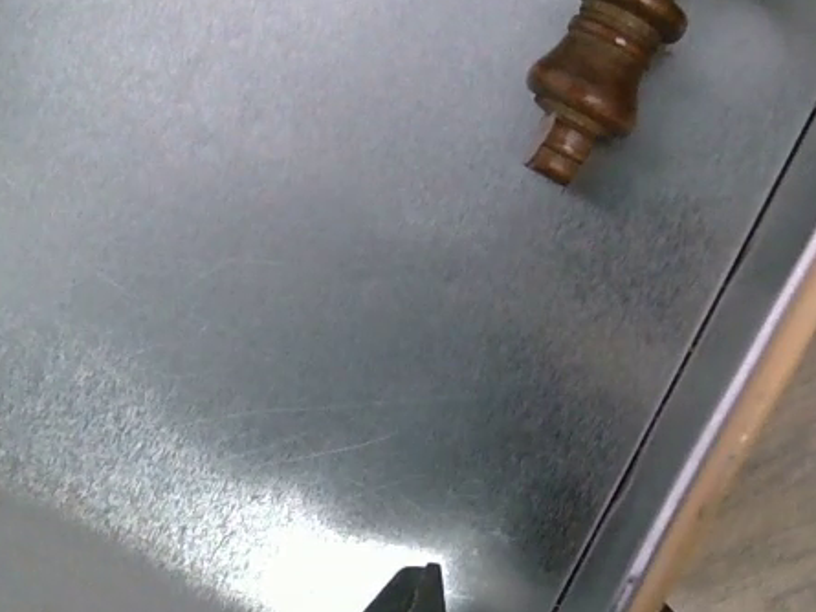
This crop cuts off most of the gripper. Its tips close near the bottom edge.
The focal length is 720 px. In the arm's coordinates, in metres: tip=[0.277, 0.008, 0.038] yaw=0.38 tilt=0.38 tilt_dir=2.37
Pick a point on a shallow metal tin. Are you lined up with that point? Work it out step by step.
Shallow metal tin: pixel (274, 343)
Where the gripper would land: (535, 555)
Offset right in the image: about -0.042 m
Offset up in the image: about 0.033 m
Image right, in the arm's axes = (cos(yaw), sin(yaw)) = (cos(0.38), sin(0.38)) = (0.929, 0.371)
Image up, in the arm's axes = (-sin(yaw), cos(yaw)) = (-0.371, 0.929)
Move = offset right * image right + offset up * image up = -0.042 * (0.929, 0.371) + 0.033 * (-0.371, 0.929) = (-0.051, 0.015) m
New position = tip + move = (0.277, 0.008) + (-0.051, 0.015) = (0.226, 0.023) m
Distance to move = sqrt((-0.051)^2 + 0.015^2) = 0.053 m
Lined up (within 0.02 m)? 0.053 >= 0.02, so no
